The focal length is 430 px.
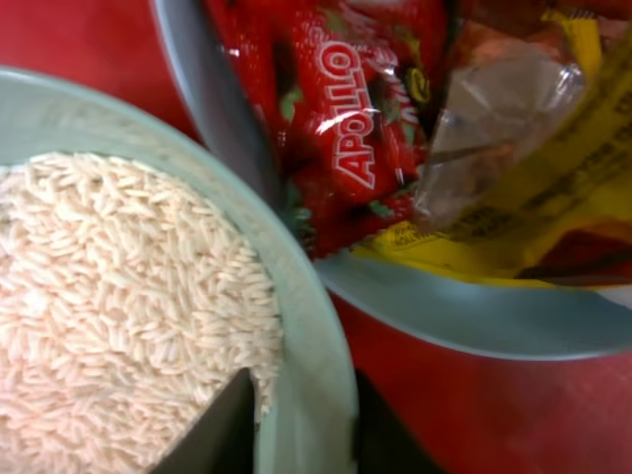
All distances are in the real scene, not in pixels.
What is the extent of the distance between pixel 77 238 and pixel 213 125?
4.3 cm

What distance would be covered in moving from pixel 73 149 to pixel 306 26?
0.059m

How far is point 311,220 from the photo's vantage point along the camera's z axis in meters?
0.092

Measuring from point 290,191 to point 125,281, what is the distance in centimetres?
4.4

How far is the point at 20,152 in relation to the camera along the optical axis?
0.093 meters

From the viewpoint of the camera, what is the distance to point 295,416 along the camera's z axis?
9.8 cm

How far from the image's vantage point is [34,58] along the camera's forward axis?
0.100 m

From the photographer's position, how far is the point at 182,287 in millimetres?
101

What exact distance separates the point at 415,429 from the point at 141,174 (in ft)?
0.355

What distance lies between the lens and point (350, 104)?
88mm

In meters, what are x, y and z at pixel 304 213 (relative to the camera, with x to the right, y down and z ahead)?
(-0.002, -0.005, 0.092)

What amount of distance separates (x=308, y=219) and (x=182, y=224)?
1.22 inches

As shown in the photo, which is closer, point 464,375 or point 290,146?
point 290,146

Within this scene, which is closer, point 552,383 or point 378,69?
point 378,69

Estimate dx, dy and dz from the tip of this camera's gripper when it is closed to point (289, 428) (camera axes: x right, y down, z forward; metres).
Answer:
(-0.003, 0.011, 0.004)

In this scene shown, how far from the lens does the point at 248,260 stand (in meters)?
0.102

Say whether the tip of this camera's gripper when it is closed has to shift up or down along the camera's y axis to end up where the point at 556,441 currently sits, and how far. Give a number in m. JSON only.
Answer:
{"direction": "down", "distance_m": 0.033}

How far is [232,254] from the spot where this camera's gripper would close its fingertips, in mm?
35

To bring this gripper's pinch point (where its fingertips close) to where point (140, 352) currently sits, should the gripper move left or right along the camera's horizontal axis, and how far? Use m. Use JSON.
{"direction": "left", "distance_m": 0.038}

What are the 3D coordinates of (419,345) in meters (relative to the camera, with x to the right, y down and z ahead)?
(0.030, 0.032, 0.127)

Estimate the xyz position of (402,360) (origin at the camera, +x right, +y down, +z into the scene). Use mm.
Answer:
(25, 36, 127)

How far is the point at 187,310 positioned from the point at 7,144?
0.176ft

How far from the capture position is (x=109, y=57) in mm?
102

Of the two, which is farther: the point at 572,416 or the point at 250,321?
the point at 572,416

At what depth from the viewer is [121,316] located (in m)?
0.101
